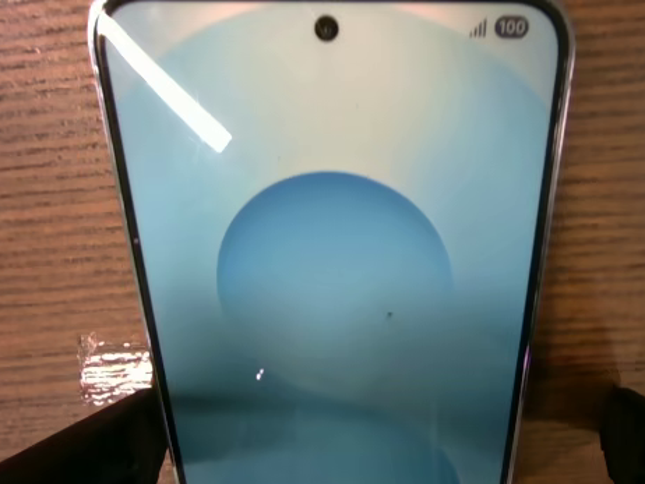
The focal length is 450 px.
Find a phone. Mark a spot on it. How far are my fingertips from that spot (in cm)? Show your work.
Where the fingertips would meet: pixel (385, 412), depth: about 9.5 cm
Phone: pixel (335, 130), depth: about 7.1 cm
Forward = object depth - fingertip depth = 7.1 - 9.5 = -2.4 cm
Right of the fingertips: about -0.8 cm
Down from the fingertips: about -5.3 cm
Distance = sqrt(forward^2 + right^2 + down^2) = sqrt((-2.4)^2 + (-0.8)^2 + (-5.3)^2) = 5.9 cm
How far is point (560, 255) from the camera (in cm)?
8.7
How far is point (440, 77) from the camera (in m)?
0.070
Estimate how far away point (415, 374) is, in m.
0.087
